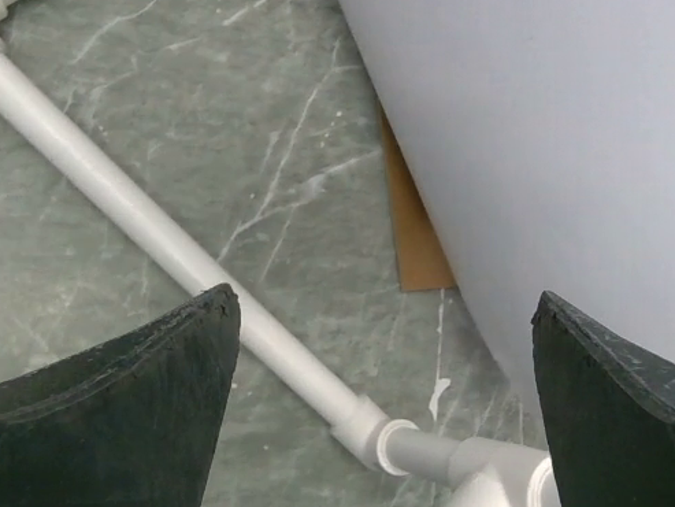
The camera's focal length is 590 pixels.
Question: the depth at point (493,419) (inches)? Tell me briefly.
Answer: 17.9 in from the camera.

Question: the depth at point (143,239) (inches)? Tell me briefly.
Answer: Close to 14.2 in.

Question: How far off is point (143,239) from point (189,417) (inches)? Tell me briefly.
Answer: Just about 10.2 in.

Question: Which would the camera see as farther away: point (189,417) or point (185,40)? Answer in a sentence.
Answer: The farther one is point (185,40).

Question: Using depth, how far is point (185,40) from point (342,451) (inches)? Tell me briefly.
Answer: Straight line: 11.8 in.

